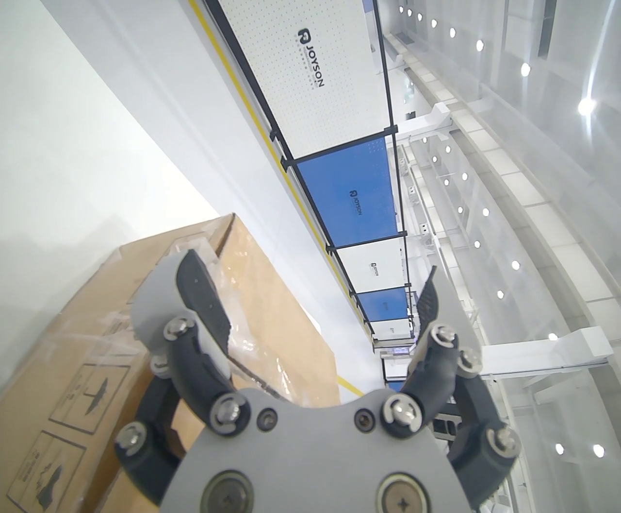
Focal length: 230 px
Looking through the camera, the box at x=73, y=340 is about 14.8 centimeters away.
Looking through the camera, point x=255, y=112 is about 198.8 centimeters away.
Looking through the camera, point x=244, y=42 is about 162.7 centimeters away.
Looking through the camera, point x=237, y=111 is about 171.4 centimeters away.
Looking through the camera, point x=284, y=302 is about 25.8 centimeters away.
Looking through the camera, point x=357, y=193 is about 267.2 centimeters away.
